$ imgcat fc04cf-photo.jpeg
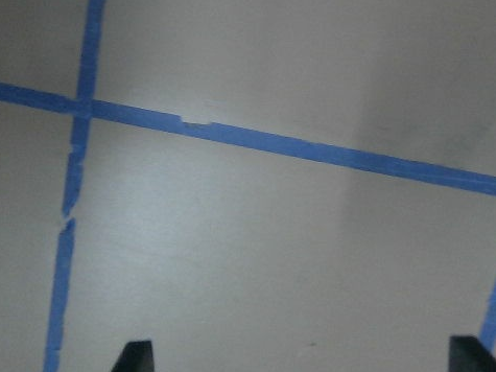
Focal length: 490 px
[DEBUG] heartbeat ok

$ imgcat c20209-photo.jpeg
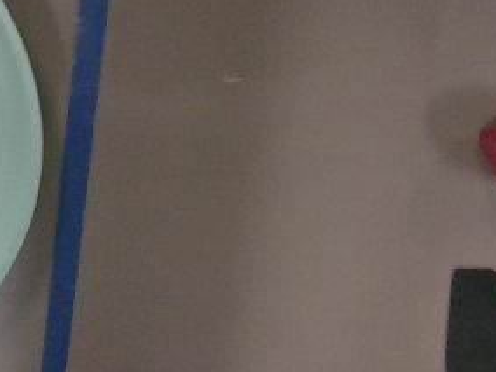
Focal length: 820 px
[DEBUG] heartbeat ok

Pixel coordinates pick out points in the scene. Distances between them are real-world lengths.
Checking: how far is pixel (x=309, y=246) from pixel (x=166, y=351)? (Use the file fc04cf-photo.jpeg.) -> 4.2 in
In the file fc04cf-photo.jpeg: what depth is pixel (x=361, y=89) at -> 9.7 in
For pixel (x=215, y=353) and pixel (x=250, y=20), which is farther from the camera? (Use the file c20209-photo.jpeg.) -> pixel (x=215, y=353)
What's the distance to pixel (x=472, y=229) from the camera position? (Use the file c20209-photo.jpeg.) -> 12.6 in
